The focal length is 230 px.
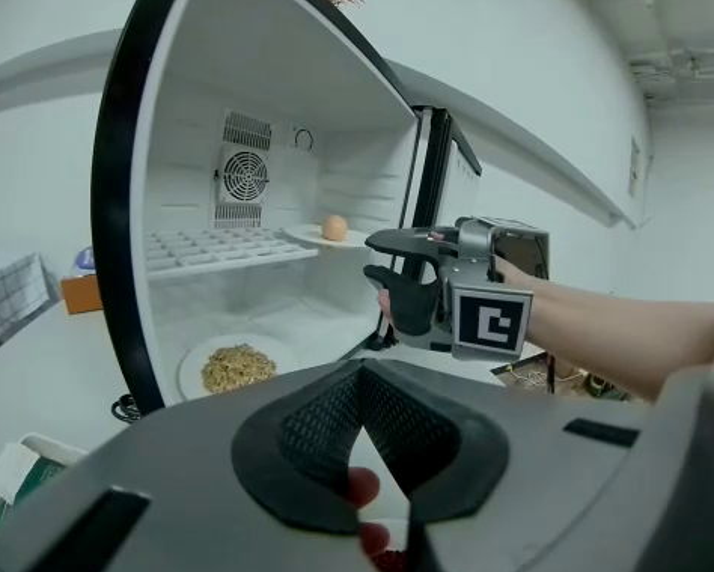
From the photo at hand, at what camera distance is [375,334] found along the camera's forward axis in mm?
487

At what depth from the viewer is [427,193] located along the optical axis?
373 millimetres

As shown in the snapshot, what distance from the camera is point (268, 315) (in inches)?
16.94

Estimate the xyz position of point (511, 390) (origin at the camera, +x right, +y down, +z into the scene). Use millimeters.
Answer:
(59, 43, 77)

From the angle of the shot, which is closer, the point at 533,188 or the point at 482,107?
the point at 482,107

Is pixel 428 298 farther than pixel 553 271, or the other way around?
pixel 553 271

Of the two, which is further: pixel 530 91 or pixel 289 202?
pixel 530 91

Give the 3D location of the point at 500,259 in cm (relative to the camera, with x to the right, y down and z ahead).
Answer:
(12.9, -2.0, 18.4)

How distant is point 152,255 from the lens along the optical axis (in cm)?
17.1

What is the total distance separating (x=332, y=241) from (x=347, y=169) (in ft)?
0.632

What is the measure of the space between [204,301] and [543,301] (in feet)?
1.498

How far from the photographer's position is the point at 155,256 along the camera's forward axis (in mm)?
169

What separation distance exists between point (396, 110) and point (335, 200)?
0.707 ft

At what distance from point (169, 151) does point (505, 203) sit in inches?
49.83

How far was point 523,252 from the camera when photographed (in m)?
0.197

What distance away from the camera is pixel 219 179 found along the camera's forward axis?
0.292 metres

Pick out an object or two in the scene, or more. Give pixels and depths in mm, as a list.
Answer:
- round orange food (333, 226): 331 mm

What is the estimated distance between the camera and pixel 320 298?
524mm
